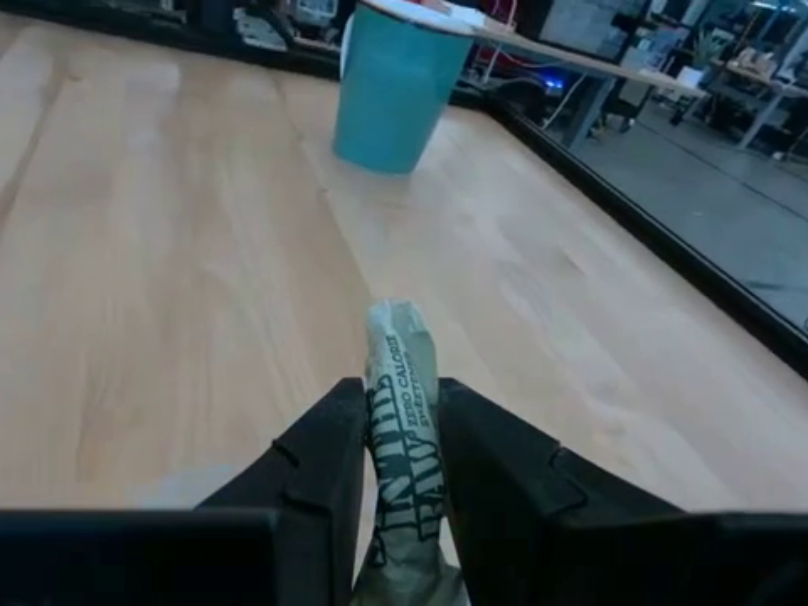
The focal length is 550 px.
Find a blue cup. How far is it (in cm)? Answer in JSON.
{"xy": [404, 44], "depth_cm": 38.3}
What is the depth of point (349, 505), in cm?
7.3
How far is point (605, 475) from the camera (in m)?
0.066
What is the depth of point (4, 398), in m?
0.189
